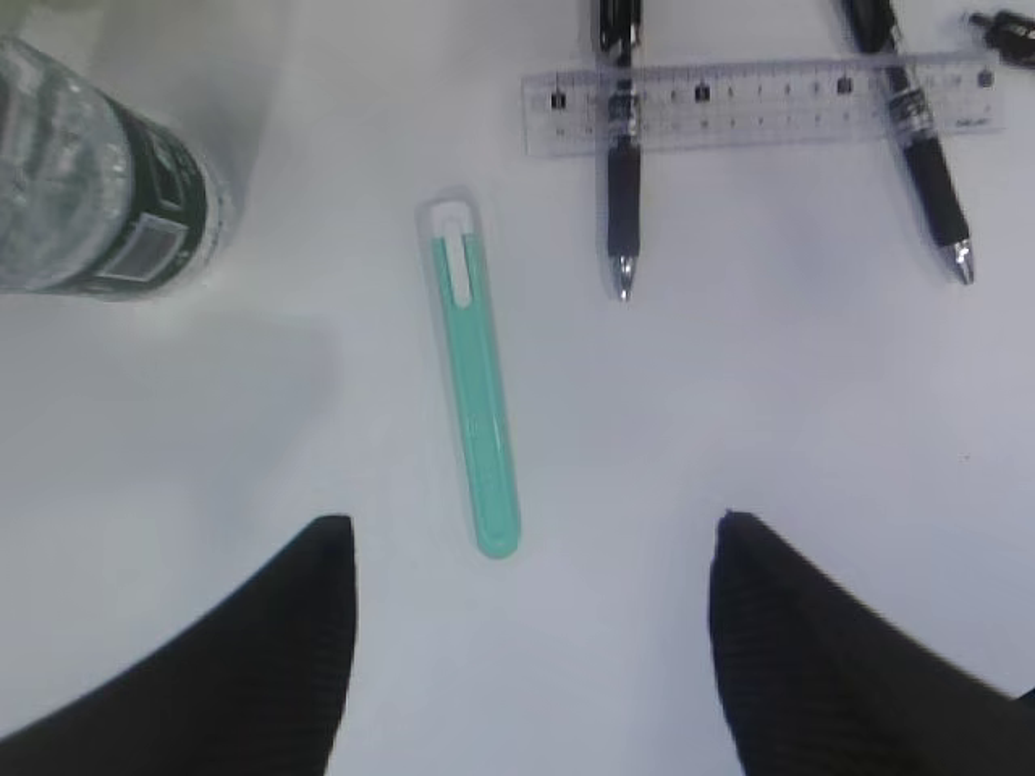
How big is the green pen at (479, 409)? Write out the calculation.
Actual size ~ 12.8 cm
Edges: (450, 200), (501, 559)
Size in pixels = sqrt((501 - 450)**2 + (559 - 200)**2) = 363 px
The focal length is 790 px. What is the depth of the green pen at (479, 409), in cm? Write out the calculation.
Distance = focal length * actual size / size in pixels = 790 * 12.8 / 363 = 27.9 cm
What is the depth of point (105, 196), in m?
0.189
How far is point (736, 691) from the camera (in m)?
0.108
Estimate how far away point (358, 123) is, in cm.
28.0
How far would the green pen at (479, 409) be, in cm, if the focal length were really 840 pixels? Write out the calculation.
Distance = focal length * actual size / size in pixels = 840 * 12.8 / 363 = 29.6 cm
